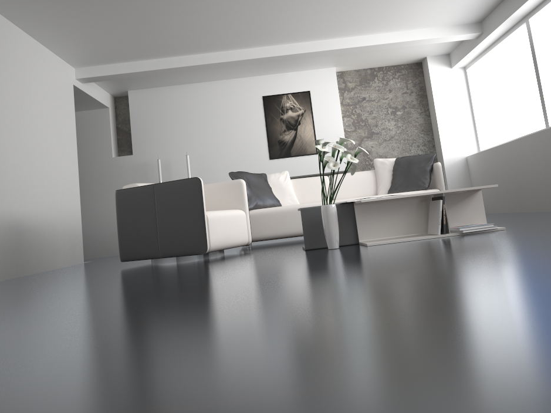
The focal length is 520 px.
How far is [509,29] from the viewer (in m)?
6.24

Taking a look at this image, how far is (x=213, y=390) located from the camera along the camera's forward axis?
825 mm

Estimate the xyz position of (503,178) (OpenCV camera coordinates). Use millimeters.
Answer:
(2942, -369, 6650)

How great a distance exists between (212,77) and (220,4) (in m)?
2.59

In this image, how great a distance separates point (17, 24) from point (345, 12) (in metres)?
3.50

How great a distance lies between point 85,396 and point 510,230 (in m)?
3.18

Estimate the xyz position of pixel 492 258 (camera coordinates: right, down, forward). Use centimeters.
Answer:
(85, 20, 207)

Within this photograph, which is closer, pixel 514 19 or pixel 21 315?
pixel 21 315

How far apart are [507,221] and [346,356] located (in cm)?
420

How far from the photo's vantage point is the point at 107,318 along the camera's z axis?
5.55ft

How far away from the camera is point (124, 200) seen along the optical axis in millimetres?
4421

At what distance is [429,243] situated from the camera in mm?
3214

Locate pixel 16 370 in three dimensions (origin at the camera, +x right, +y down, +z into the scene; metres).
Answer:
(-0.54, 0.34, 1.12)

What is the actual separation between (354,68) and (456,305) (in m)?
7.30

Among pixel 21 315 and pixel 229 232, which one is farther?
pixel 229 232

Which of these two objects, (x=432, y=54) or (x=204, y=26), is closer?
(x=204, y=26)

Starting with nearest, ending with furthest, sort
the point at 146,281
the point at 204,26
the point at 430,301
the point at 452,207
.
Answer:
the point at 430,301 < the point at 146,281 < the point at 452,207 < the point at 204,26

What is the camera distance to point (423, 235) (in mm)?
3752

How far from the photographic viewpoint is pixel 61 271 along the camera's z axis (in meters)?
5.08

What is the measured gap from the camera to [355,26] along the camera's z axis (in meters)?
6.18

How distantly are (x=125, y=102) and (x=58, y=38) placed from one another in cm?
265

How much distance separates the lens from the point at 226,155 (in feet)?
25.8

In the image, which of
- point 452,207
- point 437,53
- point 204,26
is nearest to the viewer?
point 452,207
